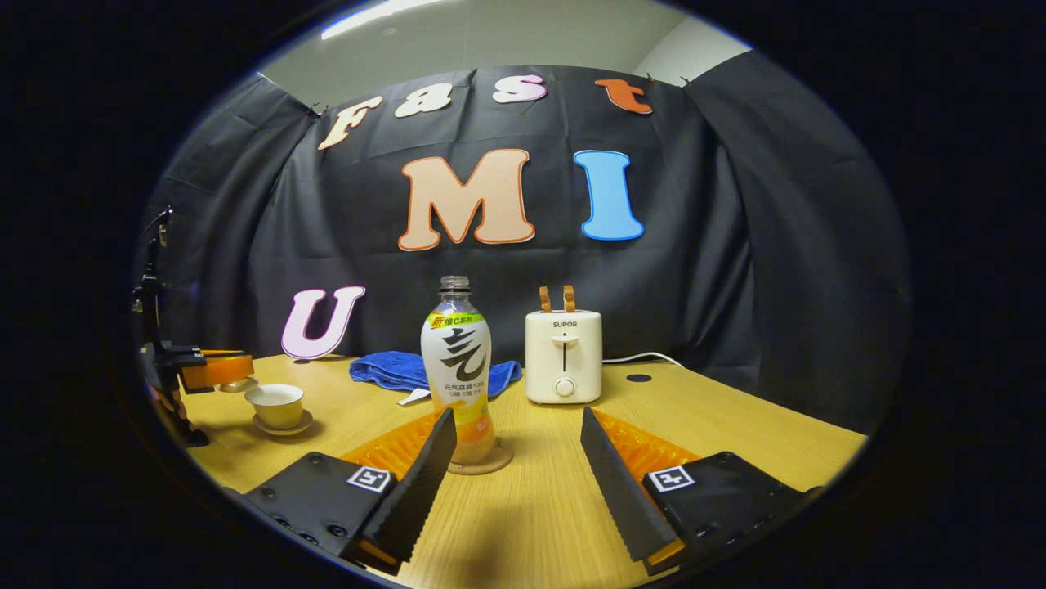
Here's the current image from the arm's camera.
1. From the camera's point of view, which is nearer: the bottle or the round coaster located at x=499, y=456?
the bottle
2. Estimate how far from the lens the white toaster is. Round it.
approximately 42 cm
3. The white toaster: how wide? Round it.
approximately 13 cm
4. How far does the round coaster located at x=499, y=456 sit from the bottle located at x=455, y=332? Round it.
approximately 18 cm
